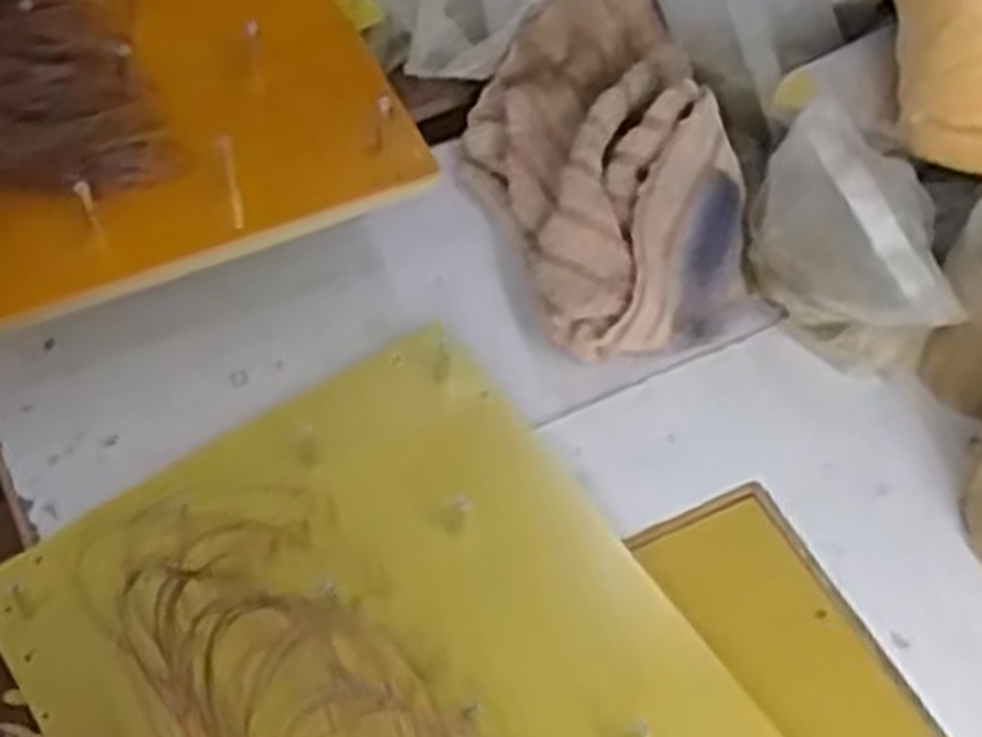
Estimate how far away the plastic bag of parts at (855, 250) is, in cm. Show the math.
Opposite edges: (776, 147), (956, 322)
Physical size: about 13.7 cm
Apparent size = sqrt((956 - 776)^2 + (322 - 147)^2) = 251 px
Focal length: about 1240 px
Depth = focal length * physical size / apparent size = 1240 * 13.7 / 251 = 67.7 cm
